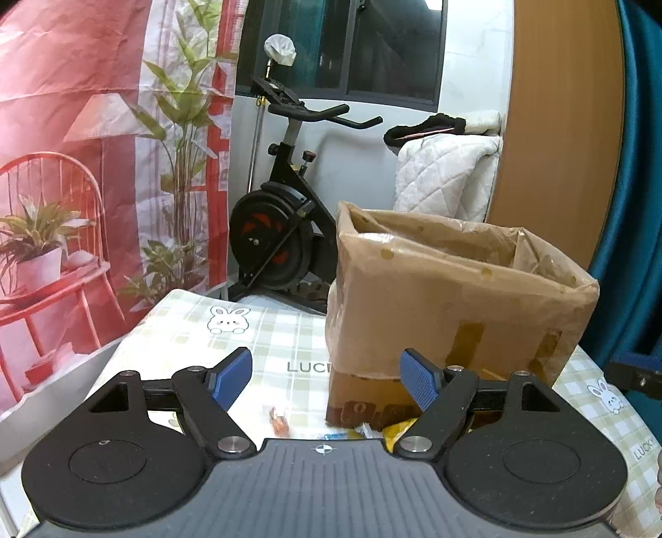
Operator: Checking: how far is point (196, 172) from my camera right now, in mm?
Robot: 871 millimeters
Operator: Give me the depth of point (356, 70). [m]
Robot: 1.234 meters
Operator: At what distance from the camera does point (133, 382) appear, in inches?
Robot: 3.1 inches
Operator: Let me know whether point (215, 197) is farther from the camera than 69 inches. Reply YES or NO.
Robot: NO
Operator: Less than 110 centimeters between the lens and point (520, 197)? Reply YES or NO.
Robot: YES
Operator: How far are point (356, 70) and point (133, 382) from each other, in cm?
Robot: 155.9 centimeters
